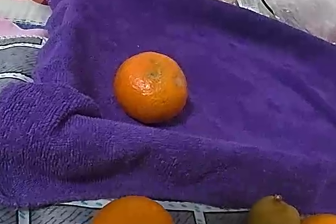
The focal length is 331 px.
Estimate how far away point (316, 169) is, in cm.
15.6
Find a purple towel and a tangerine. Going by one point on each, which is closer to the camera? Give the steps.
Purple towel: at (245, 80), depth ≈ 26.0 cm
Tangerine: at (149, 86), depth ≈ 17.1 cm
Comparison: 17.1 < 26.0
Answer: tangerine
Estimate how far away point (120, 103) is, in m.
0.180
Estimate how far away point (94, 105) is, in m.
0.141
